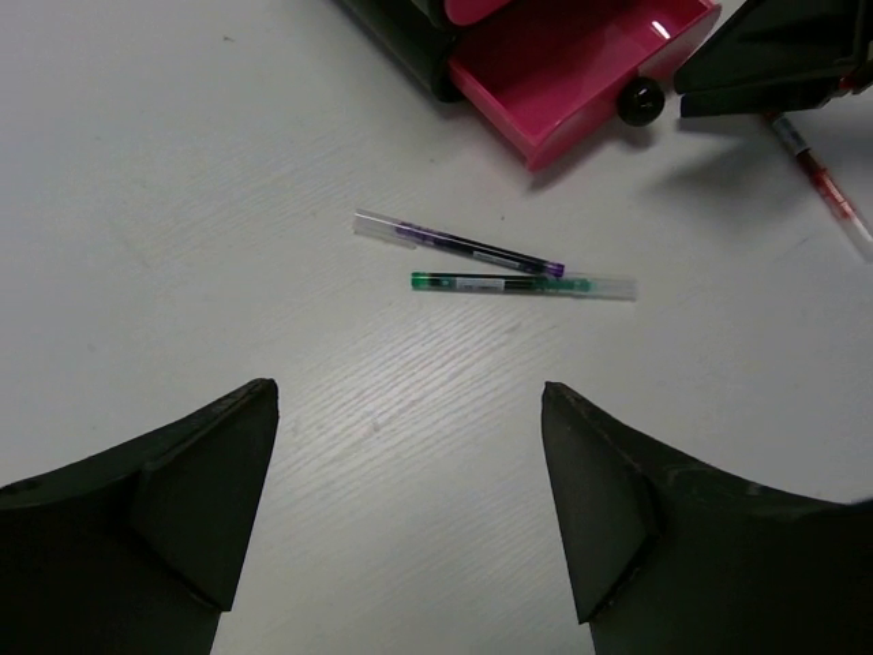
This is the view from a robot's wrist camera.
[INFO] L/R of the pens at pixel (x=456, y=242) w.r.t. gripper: right
